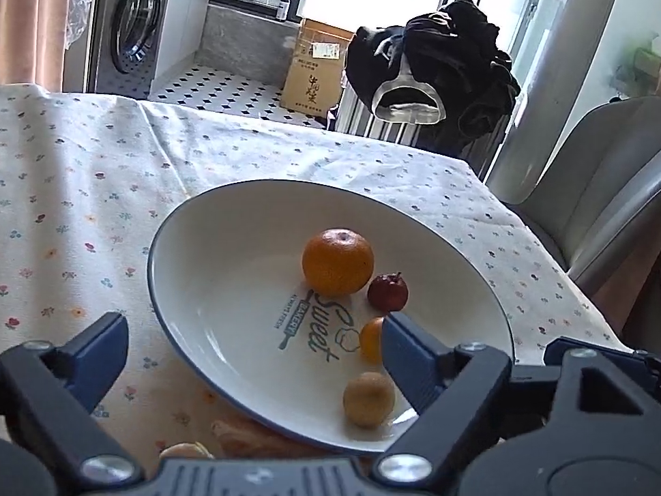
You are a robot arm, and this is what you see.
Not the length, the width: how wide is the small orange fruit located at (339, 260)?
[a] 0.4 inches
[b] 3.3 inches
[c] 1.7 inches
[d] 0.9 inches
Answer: [c]
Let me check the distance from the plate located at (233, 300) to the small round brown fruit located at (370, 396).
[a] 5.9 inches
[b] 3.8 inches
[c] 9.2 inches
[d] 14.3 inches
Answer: [b]
